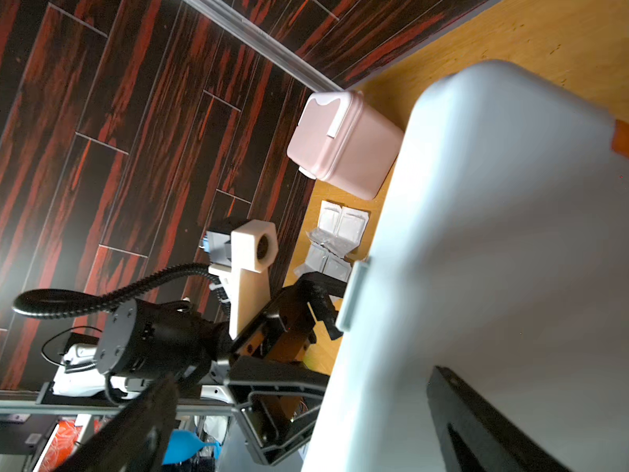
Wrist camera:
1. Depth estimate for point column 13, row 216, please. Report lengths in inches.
21.5
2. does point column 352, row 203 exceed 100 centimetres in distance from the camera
no
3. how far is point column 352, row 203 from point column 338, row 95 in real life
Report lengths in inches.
8.9
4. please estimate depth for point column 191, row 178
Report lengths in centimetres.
71.4
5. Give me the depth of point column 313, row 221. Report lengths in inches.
29.9
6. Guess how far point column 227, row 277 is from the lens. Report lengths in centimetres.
19.9
